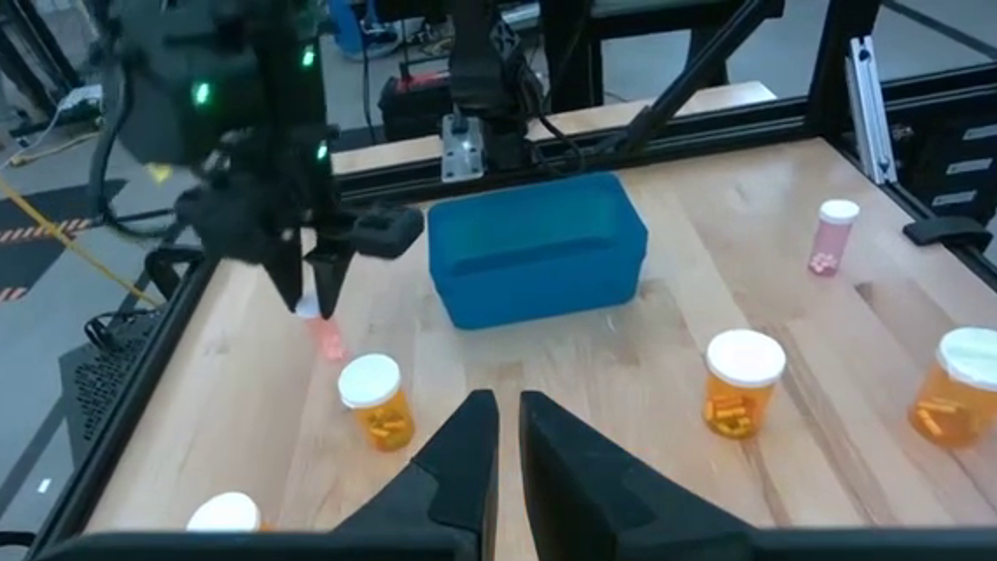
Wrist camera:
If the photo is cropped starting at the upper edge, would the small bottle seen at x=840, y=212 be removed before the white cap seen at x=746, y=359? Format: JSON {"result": "yes"}
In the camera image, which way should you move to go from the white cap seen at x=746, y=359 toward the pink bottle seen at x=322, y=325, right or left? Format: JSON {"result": "left"}
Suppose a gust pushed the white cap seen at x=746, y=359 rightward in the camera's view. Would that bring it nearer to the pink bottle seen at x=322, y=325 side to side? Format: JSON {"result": "no"}
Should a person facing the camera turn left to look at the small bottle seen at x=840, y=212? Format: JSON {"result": "yes"}
